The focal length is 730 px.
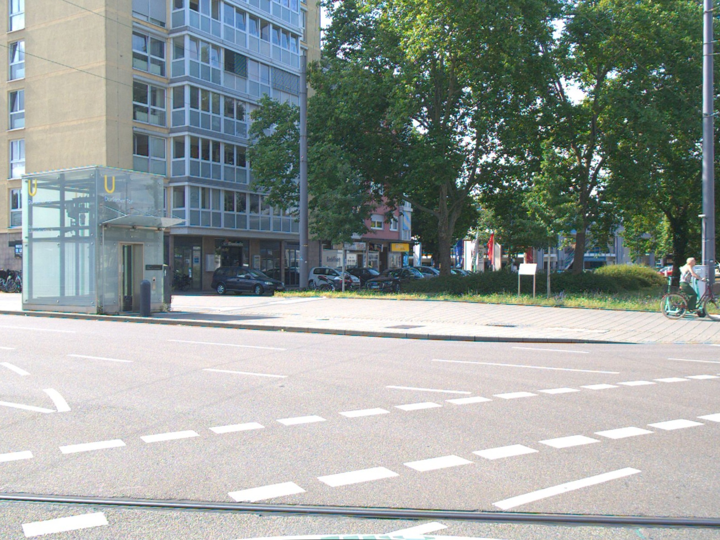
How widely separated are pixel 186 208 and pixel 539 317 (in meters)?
25.6

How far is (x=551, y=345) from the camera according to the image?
47.0ft

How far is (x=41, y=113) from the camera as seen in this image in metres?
41.1

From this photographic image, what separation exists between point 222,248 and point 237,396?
38.7 metres

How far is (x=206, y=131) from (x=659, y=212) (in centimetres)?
2889

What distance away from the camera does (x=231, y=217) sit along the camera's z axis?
147ft

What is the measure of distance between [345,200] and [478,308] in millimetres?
9938

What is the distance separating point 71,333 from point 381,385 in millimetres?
10471

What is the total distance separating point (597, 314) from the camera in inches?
888

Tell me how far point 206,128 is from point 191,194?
4051 mm

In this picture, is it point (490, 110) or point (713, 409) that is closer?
point (713, 409)

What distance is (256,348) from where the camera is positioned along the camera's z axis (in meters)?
13.4

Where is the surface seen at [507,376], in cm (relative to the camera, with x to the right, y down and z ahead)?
(199, 136, 986)

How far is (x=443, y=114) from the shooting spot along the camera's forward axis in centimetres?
3740

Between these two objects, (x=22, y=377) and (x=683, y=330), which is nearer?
(x=22, y=377)

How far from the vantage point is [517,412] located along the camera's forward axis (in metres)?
7.39

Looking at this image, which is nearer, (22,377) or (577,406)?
(577,406)

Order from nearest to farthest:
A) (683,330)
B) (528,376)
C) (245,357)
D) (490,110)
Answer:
(528,376) → (245,357) → (683,330) → (490,110)

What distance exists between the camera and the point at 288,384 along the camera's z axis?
912 centimetres

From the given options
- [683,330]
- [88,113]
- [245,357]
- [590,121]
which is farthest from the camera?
[590,121]

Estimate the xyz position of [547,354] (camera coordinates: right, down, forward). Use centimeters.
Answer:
(319, 138, 1251)

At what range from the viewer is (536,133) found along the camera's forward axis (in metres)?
39.9

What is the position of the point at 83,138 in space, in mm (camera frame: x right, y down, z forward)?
(-15103, -6855, 39279)
